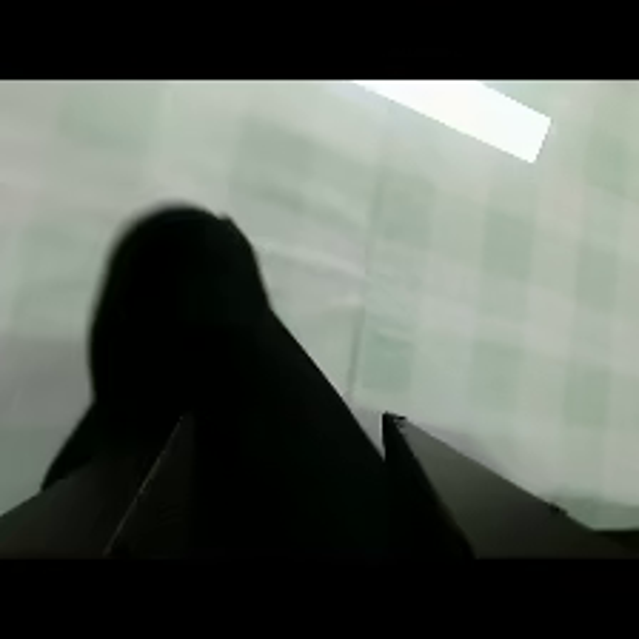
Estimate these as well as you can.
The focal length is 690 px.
how far past the spot at pixel (52,280) is the spot at pixel (477,432), depth-wise
Report lengths in cm. A rough figure will do.
10
Range to the spot at pixel (583,181)? Report lengths in cm. A rough figure will do.
42
Which sits in front relative to the camera, the spot at pixel (489,280) or the spot at pixel (61,406)?
spot at pixel (61,406)
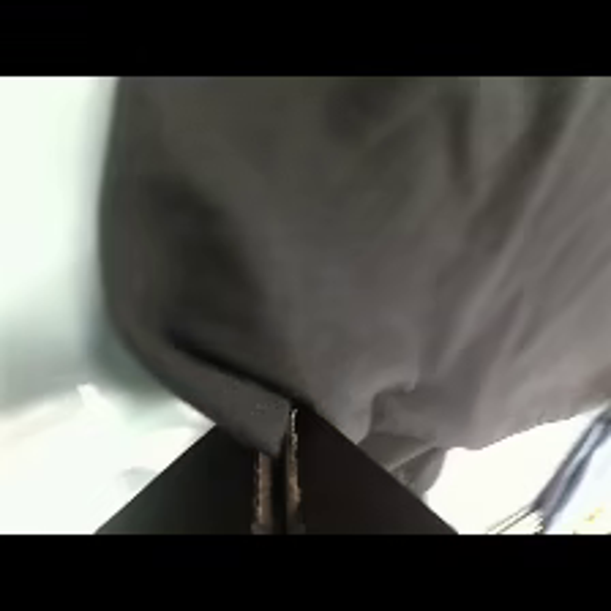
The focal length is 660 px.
Range to the spot at pixel (69,94)? Report lengths in cm. A rough figure will do.
11
